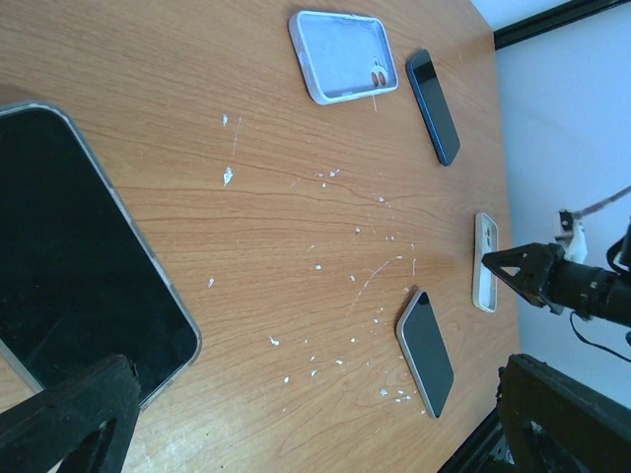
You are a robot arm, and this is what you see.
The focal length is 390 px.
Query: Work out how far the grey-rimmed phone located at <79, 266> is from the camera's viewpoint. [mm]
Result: 177
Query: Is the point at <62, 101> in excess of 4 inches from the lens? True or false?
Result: true
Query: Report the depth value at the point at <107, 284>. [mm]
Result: 186
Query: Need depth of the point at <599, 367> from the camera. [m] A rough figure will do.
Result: 0.71
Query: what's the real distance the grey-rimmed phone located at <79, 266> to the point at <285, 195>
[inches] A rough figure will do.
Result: 6
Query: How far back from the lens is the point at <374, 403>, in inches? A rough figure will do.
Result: 14
